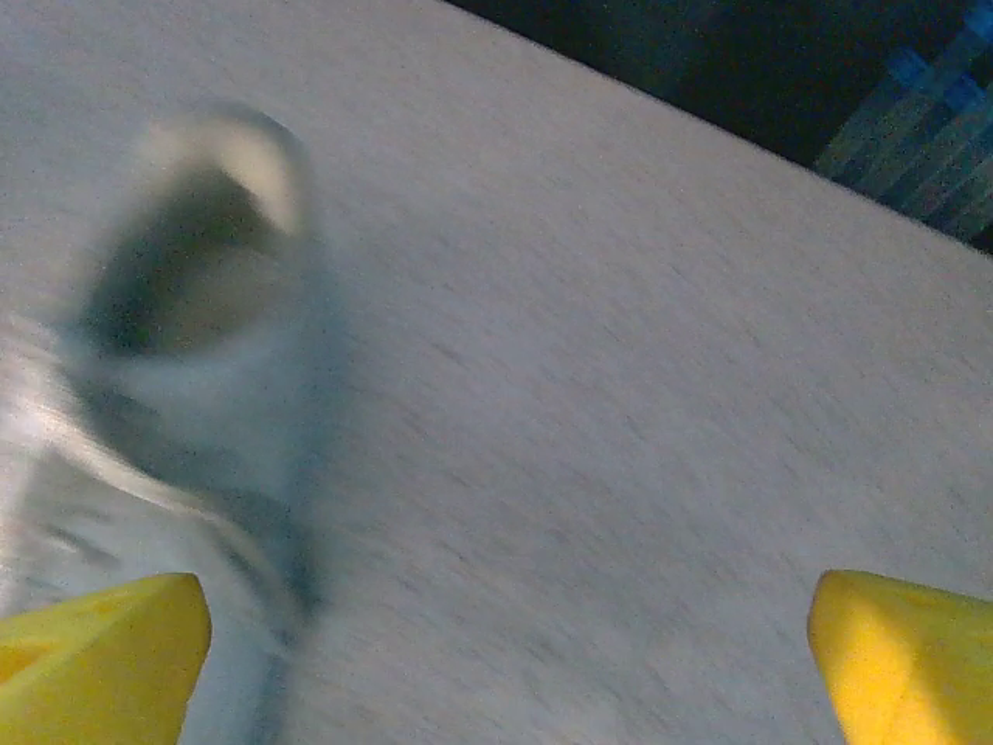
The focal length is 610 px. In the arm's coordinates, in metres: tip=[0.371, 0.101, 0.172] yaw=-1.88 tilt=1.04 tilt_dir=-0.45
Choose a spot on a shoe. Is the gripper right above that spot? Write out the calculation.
Shoe: at (160, 422)
Where the gripper would land: (404, 695)
Gap right in the picture ≈ -0.077 m
Gap up in the picture ≈ 0.054 m
Picture right, in the arm's axes = (cos(yaw), sin(yaw)) = (cos(-1.88), sin(-1.88)) = (-0.304, -0.953)
Picture up, in the arm's axes = (-sin(yaw), cos(yaw)) = (0.953, -0.304)
Move = gap right × picture right + gap up × picture up = -0.077 × (-0.304, -0.953) + 0.054 × (0.953, -0.304) = (0.075, 0.057) m
Goal = tip + move = (0.371, 0.101) + (0.075, 0.057) = (0.446, 0.158) m
Length of the move = √(0.075² + 0.057²) = 0.094 m
Lined up (within 0.02 m)? 0.094 ≥ 0.02, so no
